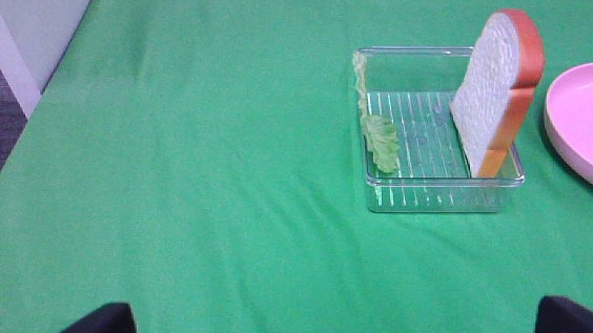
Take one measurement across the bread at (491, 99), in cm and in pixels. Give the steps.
Actual span ≈ 13.5 cm
Edge pixels: (467, 159), (527, 15)
Span in the image = sqrt((527 - 467)^2 + (159 - 15)^2) = 156 px
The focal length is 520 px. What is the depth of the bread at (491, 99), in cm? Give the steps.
Depth = focal length * actual span / span in the image = 520 * 13.5 / 156 = 45.0 cm
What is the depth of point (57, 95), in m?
0.553
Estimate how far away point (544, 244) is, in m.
0.450
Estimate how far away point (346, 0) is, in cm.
69.9
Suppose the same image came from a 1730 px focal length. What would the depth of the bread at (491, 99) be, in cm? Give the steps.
Depth = focal length * actual span / span in the image = 1730 * 13.5 / 156 = 149.7 cm
